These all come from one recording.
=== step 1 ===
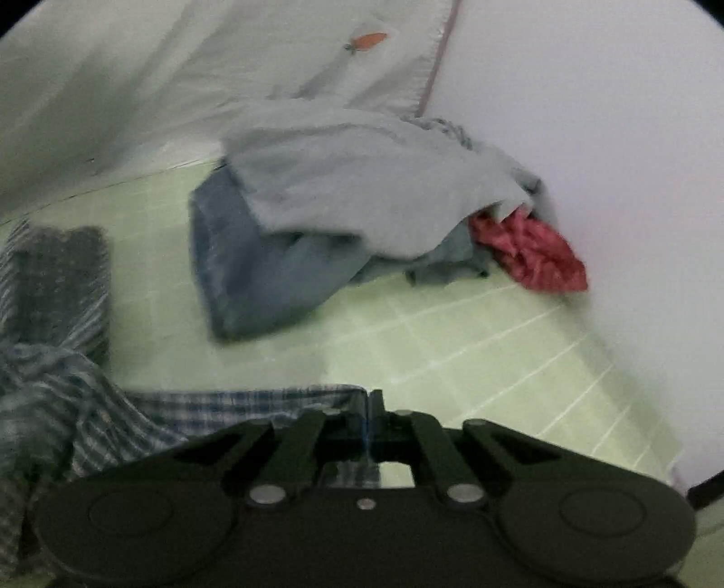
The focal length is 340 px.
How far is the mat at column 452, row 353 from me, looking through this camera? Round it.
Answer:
10 inches
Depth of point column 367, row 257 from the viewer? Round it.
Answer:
9 inches
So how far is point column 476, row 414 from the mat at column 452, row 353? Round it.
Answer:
2 inches
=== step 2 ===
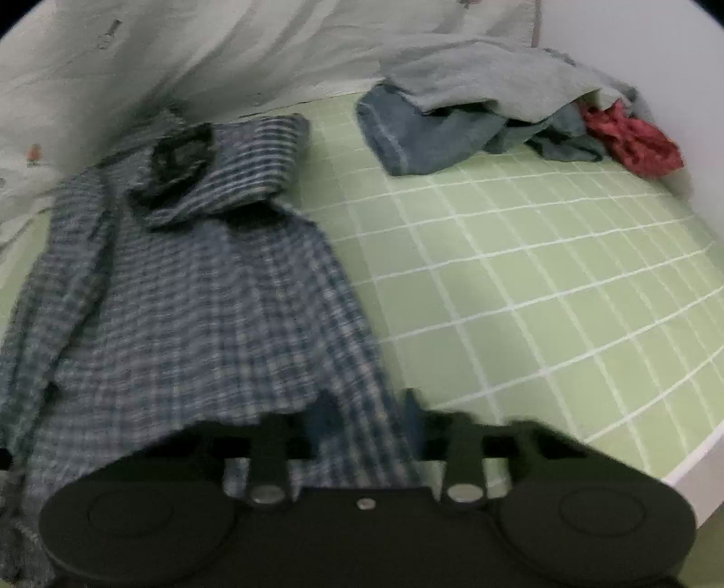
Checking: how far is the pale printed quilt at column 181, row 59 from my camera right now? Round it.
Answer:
13 inches
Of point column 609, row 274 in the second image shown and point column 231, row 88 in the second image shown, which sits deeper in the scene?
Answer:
point column 231, row 88 in the second image shown
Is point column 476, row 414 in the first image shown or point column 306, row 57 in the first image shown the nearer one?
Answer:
point column 476, row 414 in the first image shown
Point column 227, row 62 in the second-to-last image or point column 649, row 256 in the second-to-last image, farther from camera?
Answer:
point column 227, row 62 in the second-to-last image
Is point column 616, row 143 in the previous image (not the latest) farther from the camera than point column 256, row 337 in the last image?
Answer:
yes
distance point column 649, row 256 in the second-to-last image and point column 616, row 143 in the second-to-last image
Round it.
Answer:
5 inches
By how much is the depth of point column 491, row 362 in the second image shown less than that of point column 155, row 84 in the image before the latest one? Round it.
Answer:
3 inches
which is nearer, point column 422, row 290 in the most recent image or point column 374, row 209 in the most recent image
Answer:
point column 422, row 290 in the most recent image
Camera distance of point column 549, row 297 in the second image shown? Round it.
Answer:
8 inches
